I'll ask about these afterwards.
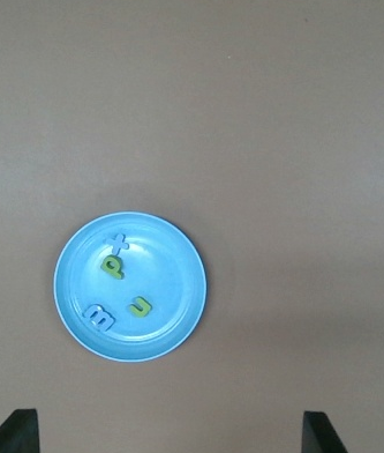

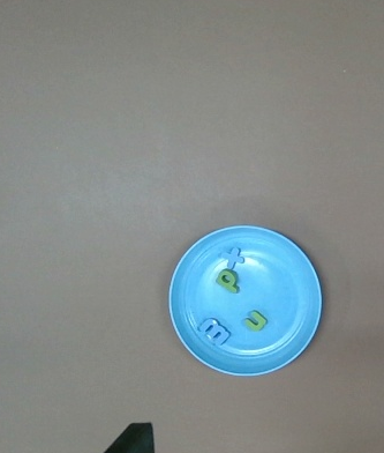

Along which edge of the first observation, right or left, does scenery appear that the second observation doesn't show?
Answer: Right
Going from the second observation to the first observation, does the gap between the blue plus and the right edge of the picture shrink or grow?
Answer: Grow
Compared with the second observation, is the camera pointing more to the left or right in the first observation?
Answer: Right
